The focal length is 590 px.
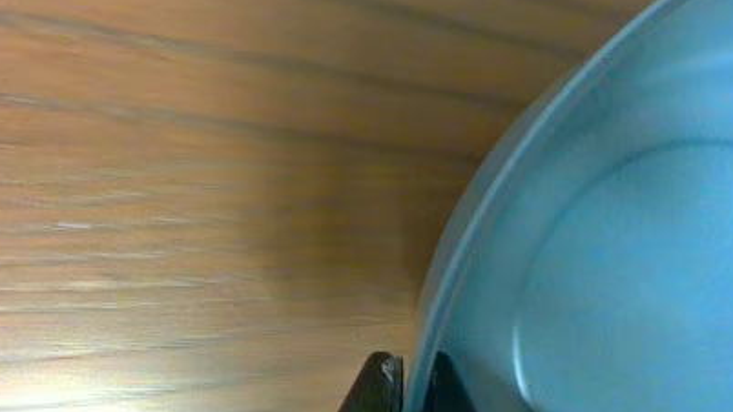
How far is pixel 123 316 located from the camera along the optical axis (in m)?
0.14

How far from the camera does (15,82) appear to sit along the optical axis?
13.8cm

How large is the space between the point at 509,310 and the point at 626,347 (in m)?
0.03

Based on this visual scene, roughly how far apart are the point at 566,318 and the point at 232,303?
0.08 metres

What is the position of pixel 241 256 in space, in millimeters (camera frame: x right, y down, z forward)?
(-30, 12, 146)

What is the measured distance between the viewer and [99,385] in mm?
143

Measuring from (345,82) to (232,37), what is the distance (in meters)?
0.03

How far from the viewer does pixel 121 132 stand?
0.463 feet

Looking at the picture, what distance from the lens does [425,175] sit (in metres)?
0.15

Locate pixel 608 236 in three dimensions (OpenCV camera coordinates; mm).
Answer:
(56, 7, 133)

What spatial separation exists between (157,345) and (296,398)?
0.04 meters

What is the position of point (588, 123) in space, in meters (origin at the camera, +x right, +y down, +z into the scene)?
(0.047, -0.018, 0.123)

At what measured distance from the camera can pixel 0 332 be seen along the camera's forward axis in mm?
140

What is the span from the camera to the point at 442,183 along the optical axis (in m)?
0.15

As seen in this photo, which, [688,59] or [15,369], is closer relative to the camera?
[688,59]

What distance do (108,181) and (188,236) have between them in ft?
0.07

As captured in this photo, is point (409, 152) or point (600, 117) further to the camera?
point (409, 152)

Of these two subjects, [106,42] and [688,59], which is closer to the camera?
[688,59]

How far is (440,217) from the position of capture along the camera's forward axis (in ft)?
0.50

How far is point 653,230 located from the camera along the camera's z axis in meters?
0.13
